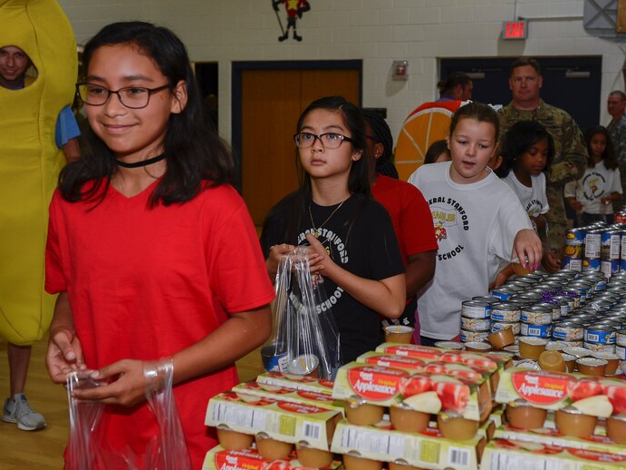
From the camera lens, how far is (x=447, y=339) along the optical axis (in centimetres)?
292

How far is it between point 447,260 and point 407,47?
657 centimetres

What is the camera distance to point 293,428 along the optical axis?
129 cm

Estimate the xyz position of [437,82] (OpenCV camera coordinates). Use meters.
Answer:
(1.35, -1.66, 9.07)

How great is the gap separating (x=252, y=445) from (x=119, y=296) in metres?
0.35

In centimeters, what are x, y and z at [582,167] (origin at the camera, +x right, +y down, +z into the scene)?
(170, -43, 528)

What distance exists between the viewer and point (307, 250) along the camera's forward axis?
6.34 ft

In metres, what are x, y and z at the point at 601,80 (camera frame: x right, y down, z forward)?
(2.89, -1.55, 8.38)

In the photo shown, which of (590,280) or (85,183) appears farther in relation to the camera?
(590,280)

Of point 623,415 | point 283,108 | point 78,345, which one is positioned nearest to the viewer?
point 623,415

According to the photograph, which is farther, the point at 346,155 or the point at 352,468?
the point at 346,155

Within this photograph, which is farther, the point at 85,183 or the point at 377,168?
the point at 377,168

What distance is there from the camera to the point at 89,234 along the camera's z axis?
1.48 metres

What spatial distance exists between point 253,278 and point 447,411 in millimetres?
408

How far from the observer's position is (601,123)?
8.43 m

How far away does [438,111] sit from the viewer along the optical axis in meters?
5.04

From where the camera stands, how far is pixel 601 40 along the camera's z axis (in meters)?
8.28

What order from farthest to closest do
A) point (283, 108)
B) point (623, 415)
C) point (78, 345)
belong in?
point (283, 108)
point (78, 345)
point (623, 415)

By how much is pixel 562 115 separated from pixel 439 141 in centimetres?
121

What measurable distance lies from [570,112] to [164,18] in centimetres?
499

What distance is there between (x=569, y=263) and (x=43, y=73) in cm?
230

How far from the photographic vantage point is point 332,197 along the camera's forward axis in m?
2.23

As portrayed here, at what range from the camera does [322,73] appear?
9725mm
